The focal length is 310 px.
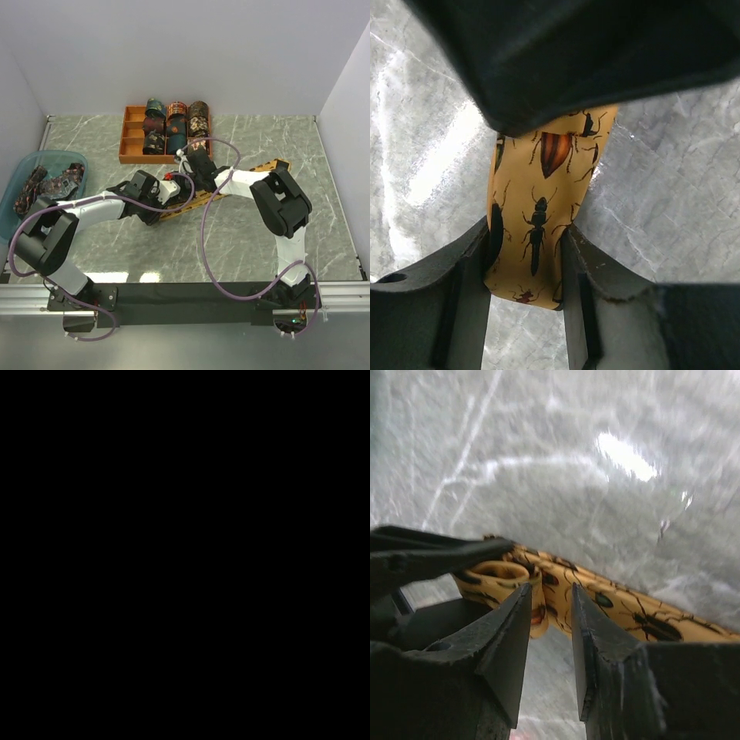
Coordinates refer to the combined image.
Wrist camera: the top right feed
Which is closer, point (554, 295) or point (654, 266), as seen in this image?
point (554, 295)

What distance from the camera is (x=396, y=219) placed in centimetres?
15.0

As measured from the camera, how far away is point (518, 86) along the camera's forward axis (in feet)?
0.255

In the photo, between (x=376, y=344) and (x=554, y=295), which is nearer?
(x=376, y=344)

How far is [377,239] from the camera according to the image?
15.3 centimetres

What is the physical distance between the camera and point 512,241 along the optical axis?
114 mm

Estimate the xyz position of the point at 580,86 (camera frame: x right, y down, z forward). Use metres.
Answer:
(0.006, -0.024, 0.076)

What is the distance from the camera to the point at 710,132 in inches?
5.62

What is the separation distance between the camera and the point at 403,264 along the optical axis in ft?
0.518

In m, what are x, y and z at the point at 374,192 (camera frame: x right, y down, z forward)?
(-0.087, 0.003, 0.145)

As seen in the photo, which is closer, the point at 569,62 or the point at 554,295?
the point at 569,62

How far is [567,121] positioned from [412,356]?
80mm

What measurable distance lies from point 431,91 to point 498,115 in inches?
2.37

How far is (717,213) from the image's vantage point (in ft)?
0.509

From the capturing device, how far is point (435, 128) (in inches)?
5.41

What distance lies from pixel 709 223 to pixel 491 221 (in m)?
0.109

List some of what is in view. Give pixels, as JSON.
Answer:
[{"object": "tie", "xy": [542, 176]}]

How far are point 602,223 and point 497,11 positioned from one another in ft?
0.377
